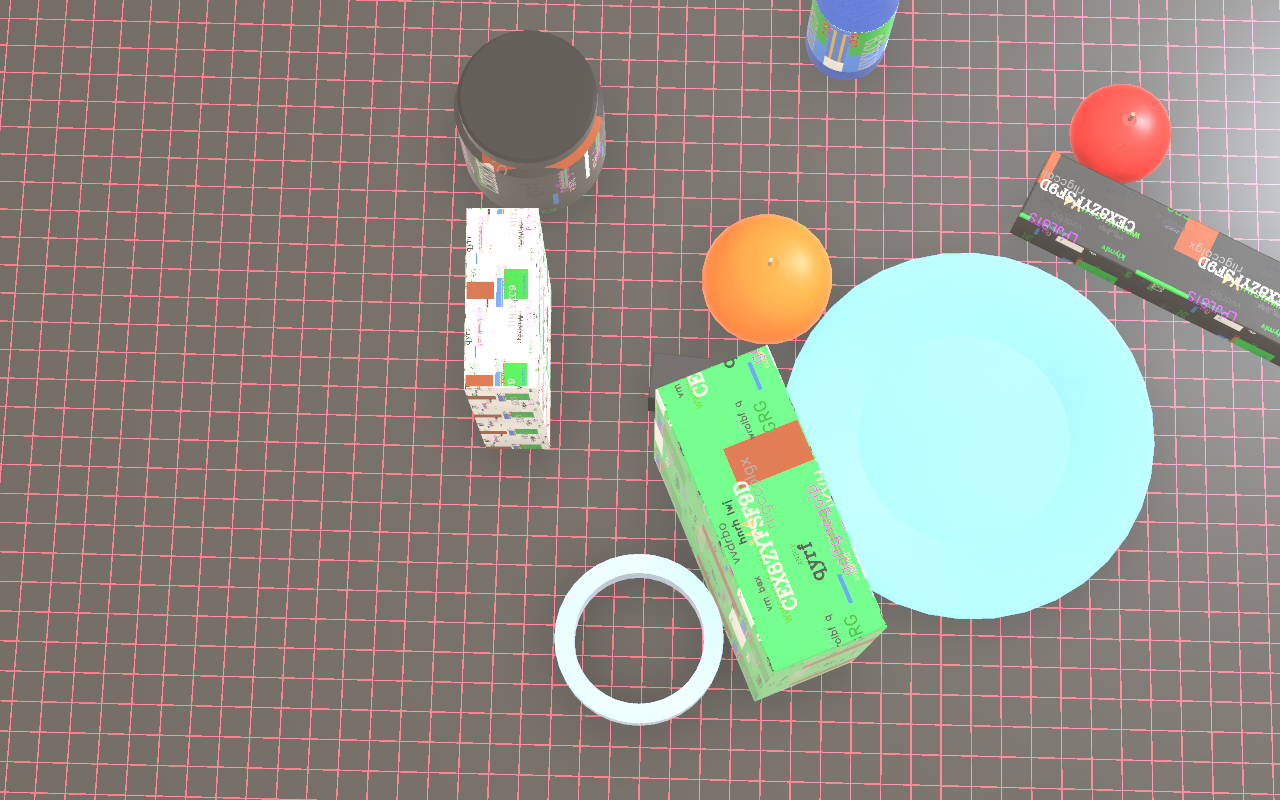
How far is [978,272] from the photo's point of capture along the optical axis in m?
1.400

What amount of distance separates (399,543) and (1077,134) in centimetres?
47.4

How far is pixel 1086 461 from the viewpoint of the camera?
1.387 m

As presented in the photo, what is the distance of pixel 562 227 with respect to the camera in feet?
4.673

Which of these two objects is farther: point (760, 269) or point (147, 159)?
point (147, 159)

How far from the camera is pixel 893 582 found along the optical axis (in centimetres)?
136.3

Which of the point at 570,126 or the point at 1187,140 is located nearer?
the point at 570,126

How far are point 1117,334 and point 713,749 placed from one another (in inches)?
13.56

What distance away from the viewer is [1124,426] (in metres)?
1.383

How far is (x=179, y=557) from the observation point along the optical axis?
1.385 meters

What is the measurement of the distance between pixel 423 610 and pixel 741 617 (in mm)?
238

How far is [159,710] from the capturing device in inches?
53.81

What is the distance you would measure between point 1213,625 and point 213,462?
1.978 feet

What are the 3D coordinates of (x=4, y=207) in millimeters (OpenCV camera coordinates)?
(-390, -118, 1427)

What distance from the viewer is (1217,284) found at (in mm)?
1377

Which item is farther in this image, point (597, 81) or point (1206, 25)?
point (1206, 25)

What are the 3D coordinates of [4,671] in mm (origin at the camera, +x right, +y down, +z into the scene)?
(-375, 160, 1371)
